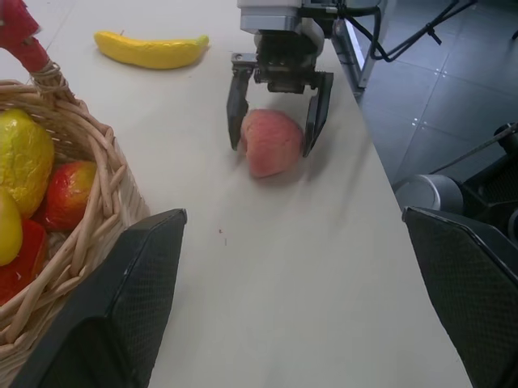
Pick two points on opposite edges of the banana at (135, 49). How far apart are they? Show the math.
Physical span: about 14.4 cm
Opposite edges: (99, 48), (202, 53)
Span in the image = sqrt((202 - 99)^2 + (53 - 48)^2) = 103 px
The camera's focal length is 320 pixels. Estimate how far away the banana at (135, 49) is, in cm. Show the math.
Depth = focal length * physical span / span in the image = 320 * 14.4 / 103 = 44.7 cm
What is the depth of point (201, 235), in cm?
27.2
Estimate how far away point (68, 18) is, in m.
0.503
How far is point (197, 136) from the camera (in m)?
0.343
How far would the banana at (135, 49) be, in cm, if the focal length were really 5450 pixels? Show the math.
Depth = focal length * physical span / span in the image = 5450 * 14.4 / 103 = 761.9 cm
